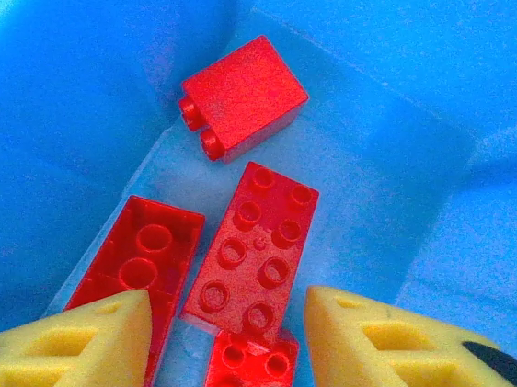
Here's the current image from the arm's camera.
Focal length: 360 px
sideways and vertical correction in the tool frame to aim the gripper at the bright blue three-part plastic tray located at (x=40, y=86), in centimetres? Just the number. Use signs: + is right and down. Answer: -4.1, -5.5
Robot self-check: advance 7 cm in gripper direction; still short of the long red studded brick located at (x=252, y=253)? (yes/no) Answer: No
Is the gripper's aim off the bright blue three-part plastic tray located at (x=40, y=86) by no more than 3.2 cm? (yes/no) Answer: No
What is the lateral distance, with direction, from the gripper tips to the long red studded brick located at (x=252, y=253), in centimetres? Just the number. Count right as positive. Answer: 0.9
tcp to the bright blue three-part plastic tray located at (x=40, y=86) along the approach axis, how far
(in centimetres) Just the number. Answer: 0.8
